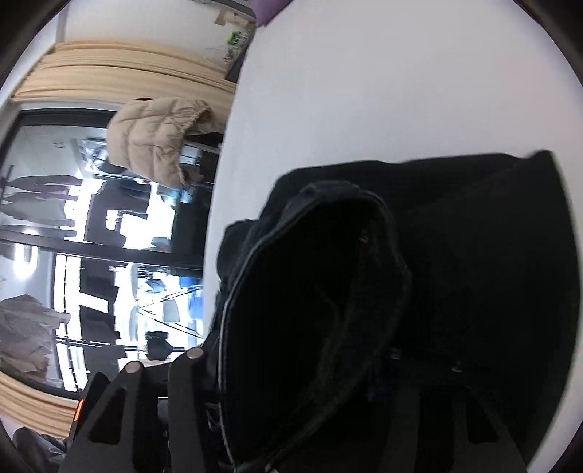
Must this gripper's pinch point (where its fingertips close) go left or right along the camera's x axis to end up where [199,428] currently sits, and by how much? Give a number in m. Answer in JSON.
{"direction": "left", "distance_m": 0.027}

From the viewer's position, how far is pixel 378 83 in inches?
5.41

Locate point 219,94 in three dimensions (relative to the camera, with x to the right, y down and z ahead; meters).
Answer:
(-0.553, -1.183, 1.306)

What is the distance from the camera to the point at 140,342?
203.7cm

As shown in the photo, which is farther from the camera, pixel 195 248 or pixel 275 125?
pixel 195 248

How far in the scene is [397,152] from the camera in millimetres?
124

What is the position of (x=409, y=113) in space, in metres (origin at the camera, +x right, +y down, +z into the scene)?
(0.080, -0.094, 0.116)

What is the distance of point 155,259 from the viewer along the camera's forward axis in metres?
1.180

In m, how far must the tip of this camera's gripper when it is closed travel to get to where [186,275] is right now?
1.451

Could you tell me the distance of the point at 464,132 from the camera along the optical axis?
0.086 m

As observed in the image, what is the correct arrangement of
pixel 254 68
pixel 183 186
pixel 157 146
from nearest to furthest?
pixel 254 68 → pixel 157 146 → pixel 183 186

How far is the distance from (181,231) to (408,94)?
1499 mm

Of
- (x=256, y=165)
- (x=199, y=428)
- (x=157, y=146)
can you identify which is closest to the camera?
(x=199, y=428)

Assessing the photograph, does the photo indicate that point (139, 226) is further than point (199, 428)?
Yes

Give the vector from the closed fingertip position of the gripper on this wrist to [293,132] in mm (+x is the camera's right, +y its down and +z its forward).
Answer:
(0, -173, 103)

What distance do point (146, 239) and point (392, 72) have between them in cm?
301.0

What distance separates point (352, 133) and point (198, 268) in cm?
138.3

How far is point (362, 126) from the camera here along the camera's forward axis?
5.90 inches

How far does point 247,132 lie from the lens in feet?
1.206

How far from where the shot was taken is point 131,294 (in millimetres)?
2099

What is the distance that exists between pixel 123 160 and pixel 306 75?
50.73 inches

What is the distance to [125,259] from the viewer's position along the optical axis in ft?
3.465

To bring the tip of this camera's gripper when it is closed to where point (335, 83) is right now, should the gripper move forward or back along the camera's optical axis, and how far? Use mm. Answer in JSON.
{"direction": "forward", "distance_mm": 53}

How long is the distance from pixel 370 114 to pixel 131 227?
3016mm

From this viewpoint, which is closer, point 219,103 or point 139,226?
point 219,103

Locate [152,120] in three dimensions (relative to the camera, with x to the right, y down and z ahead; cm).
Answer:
(-81.4, -75.9, 94.0)

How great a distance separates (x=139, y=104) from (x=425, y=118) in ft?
4.880
